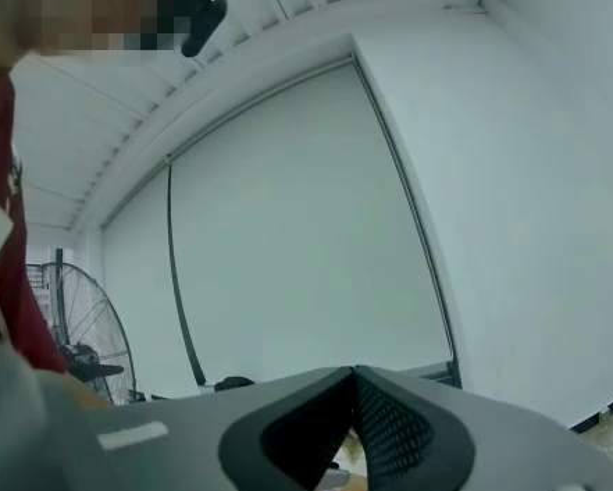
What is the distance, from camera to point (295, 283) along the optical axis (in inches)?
45.28

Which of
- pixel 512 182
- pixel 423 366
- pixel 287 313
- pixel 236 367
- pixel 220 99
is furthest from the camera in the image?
pixel 220 99

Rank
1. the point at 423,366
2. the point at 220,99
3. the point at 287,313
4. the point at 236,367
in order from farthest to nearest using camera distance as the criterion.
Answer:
the point at 220,99 > the point at 236,367 > the point at 287,313 > the point at 423,366

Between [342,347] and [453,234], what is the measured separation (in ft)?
2.483

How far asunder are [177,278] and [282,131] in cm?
134.8

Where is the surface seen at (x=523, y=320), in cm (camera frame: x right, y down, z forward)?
(81.4, 28.1, 50.5)

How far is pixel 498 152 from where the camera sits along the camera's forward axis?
63.3cm

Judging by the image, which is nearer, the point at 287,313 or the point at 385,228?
the point at 385,228

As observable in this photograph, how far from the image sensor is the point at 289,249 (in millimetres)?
1193

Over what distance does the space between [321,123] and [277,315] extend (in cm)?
119.1

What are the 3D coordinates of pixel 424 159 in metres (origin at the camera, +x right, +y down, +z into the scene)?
(0.480, -0.377, 0.766)

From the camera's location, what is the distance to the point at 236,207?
4.628 feet

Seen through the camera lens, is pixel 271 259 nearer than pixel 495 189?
No

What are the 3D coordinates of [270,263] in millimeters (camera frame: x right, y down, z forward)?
(-211, 103, 1235)

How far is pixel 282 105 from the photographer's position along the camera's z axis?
141.1 cm

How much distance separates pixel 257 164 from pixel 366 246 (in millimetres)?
912

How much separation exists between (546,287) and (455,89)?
1010 millimetres

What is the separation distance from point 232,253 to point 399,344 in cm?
112.2

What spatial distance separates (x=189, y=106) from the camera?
1.535 meters

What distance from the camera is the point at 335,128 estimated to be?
1.197 metres

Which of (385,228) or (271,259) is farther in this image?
(271,259)

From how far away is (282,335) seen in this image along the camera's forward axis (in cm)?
114.2

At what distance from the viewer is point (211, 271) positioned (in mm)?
1434
